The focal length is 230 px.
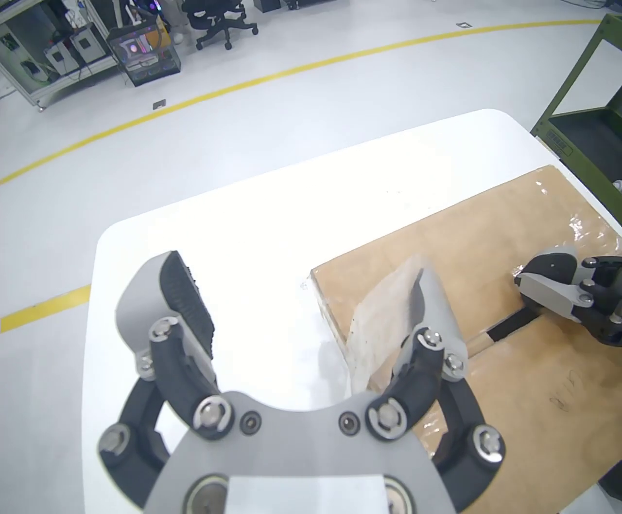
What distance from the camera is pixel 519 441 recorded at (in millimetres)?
148

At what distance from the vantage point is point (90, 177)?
1563 millimetres

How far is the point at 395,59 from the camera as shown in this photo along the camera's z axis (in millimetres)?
1741

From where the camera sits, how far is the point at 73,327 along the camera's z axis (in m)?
1.08

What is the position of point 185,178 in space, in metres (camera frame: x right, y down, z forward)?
(-0.735, -0.504, 1.430)

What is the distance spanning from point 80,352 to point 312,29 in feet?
10.14

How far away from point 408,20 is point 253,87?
5.560 feet

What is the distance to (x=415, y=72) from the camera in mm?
1648

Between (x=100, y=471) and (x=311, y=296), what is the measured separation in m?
0.41

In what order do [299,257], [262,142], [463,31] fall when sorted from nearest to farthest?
[299,257] < [262,142] < [463,31]

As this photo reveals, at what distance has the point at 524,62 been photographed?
1.60 m

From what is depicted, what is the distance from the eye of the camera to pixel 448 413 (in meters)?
0.08

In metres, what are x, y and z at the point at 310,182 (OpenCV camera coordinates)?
(0.017, -0.162, 0.489)

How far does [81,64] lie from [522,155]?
3.55 meters

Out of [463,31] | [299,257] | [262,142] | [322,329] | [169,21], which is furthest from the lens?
[169,21]

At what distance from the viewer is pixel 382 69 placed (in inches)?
66.91

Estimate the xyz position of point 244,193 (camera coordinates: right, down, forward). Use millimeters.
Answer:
(-124, -140, 496)

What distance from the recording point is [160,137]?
1.66 meters

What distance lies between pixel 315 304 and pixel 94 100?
312.3 cm

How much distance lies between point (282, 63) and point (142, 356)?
8.187 feet

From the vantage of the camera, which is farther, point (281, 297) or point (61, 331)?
point (61, 331)

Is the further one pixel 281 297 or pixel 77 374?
pixel 77 374

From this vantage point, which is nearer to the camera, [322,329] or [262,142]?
[322,329]
